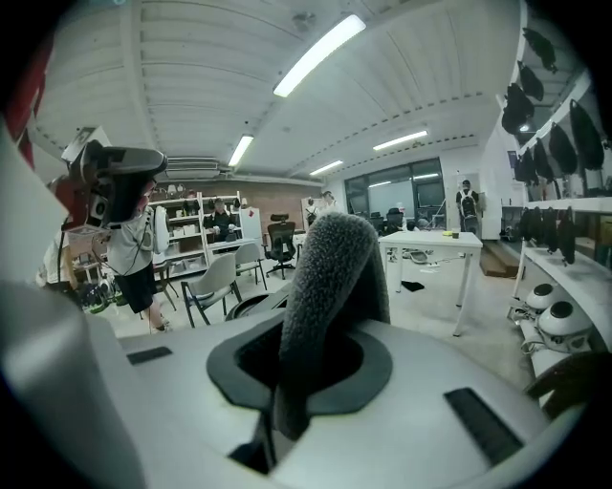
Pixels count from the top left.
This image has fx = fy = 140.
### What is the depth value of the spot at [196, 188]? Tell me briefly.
3.37 metres, roughly.

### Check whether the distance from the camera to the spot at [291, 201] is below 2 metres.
No

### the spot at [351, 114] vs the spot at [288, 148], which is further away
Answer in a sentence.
That would be the spot at [288, 148].

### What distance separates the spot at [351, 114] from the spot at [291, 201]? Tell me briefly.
roughly 3.57 metres

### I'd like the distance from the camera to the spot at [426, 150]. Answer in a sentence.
The camera is 2.89 metres from the spot at [426, 150].

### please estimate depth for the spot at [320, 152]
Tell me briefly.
About 3.64 metres.

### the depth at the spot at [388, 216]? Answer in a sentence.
It's roughly 3.83 metres from the lens.

